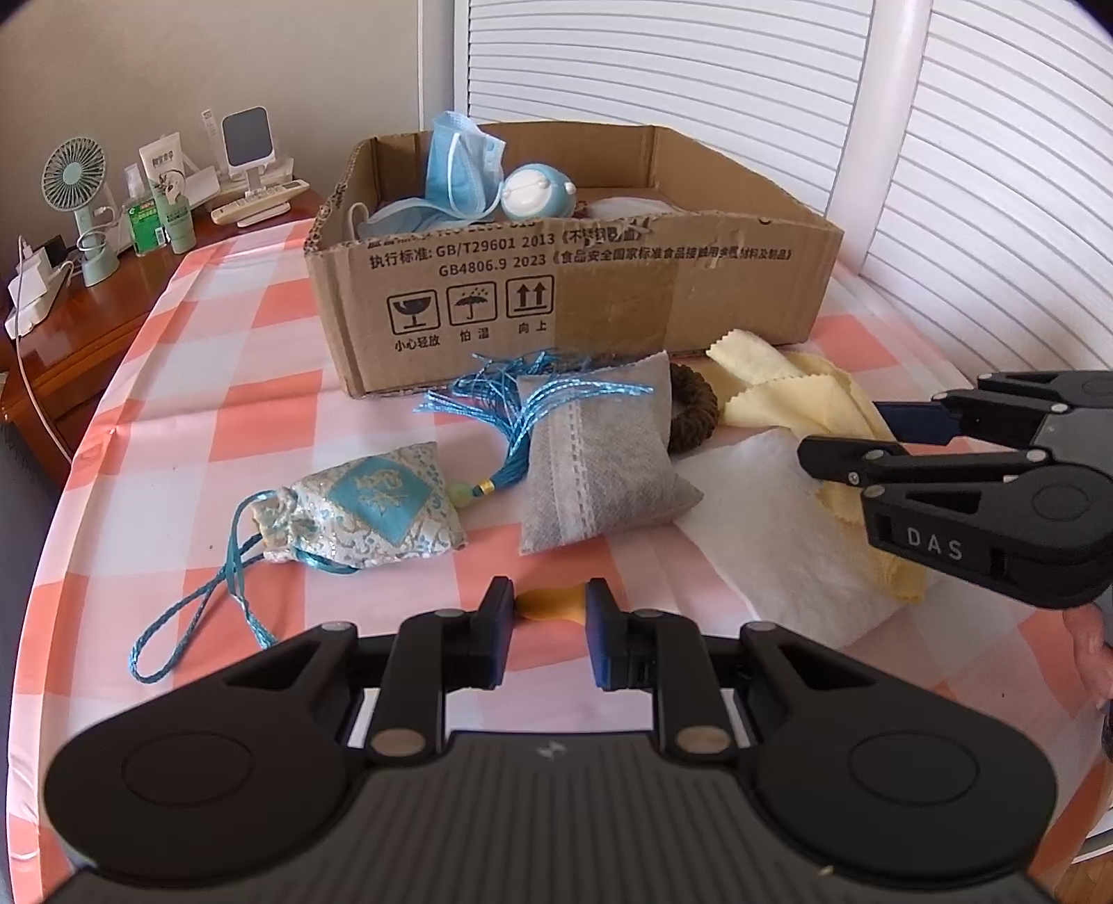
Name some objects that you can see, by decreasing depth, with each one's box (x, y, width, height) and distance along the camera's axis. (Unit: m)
1. blue face mask: [349, 111, 156, 130], 0.283 m
2. blue and white ball: [501, 163, 76, 57], 0.280 m
3. brown hair tie: [668, 362, 51, 93], 0.210 m
4. cardboard box: [304, 122, 538, 274], 0.196 m
5. white cloth: [675, 429, 226, 220], 0.184 m
6. gray fabric pouch: [520, 353, 183, 201], 0.176 m
7. patterned fabric sachet: [129, 442, 336, 242], 0.159 m

